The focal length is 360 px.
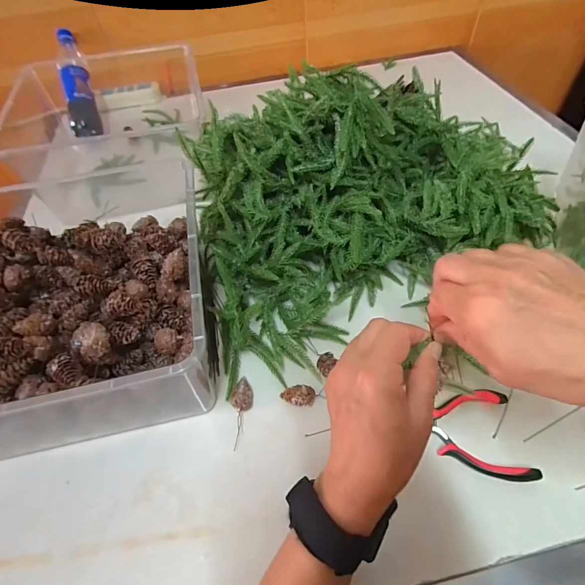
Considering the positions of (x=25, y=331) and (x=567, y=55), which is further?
(x=567, y=55)

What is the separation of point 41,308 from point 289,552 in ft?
1.075

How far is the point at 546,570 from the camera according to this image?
30.8cm

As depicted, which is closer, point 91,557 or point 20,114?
point 91,557

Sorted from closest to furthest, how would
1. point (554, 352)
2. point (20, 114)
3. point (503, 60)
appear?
point (554, 352) → point (20, 114) → point (503, 60)

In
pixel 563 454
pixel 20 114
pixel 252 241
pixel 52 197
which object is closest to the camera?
pixel 563 454

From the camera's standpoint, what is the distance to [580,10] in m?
0.938

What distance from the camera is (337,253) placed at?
17.51 inches

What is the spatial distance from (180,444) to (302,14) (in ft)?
3.080

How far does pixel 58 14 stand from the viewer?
737 millimetres

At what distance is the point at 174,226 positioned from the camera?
0.446 meters

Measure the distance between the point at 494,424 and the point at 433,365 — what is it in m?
0.173

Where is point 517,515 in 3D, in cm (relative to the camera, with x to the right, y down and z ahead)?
(20.1, 19.9, 32.3)

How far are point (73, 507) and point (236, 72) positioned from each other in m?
0.882

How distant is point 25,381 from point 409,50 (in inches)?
43.43

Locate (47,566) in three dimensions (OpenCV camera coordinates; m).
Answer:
(-0.218, 0.244, 0.323)

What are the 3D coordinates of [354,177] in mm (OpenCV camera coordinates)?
(82, -151, 478)

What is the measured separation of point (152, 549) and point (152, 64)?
0.929m

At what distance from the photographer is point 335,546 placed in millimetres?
233

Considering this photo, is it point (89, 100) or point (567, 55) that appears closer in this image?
point (89, 100)

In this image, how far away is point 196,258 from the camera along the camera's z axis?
1.128ft

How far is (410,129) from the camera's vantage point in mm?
536

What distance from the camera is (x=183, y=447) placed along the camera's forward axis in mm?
378
